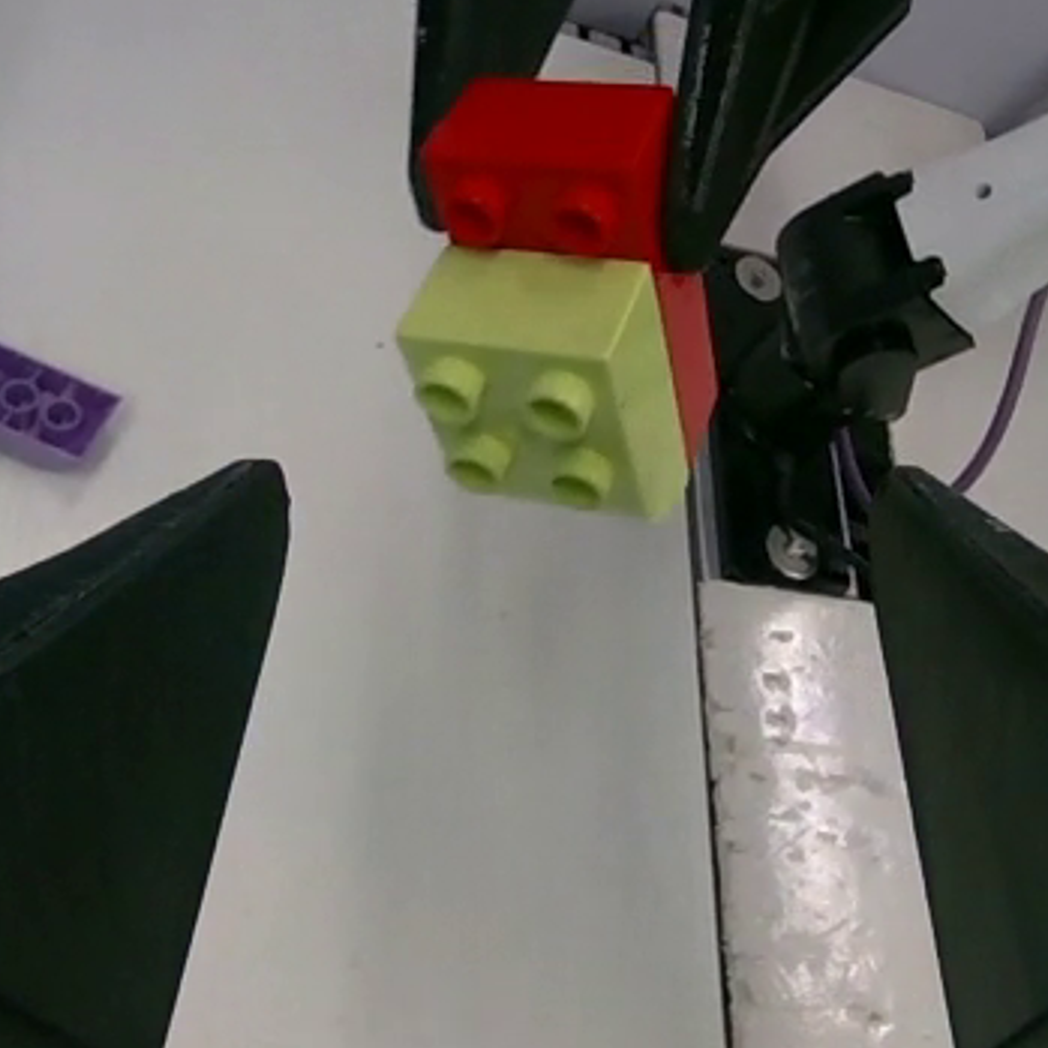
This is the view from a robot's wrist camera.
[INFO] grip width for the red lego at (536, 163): 33 mm
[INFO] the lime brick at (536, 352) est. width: 38 mm
